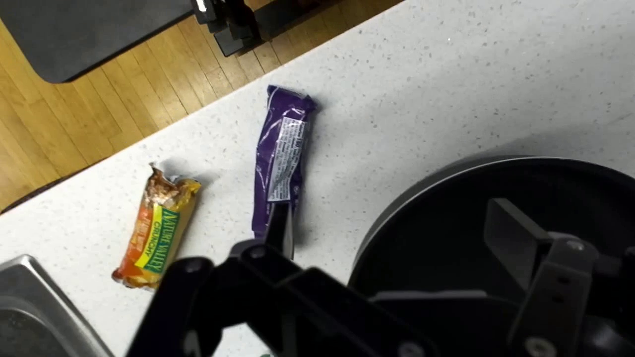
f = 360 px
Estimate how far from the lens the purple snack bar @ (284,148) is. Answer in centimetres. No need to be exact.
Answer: 29
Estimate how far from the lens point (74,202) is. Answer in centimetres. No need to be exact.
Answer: 34
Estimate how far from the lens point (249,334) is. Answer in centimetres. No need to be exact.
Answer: 37
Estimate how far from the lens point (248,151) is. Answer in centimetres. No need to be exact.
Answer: 32
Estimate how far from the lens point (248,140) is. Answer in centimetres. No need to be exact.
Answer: 32
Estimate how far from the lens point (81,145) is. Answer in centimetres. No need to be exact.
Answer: 122
